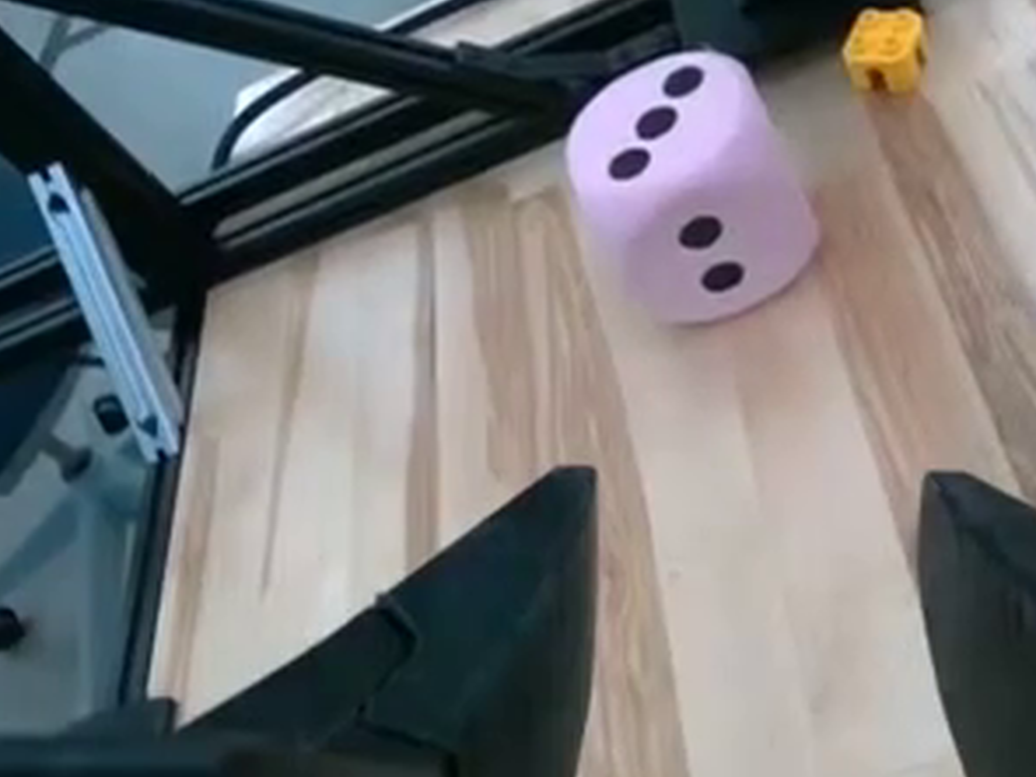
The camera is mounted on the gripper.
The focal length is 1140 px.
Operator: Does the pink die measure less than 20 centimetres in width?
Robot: Yes
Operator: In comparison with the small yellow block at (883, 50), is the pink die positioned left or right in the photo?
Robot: Left
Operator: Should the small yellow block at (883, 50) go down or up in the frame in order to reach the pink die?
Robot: Down
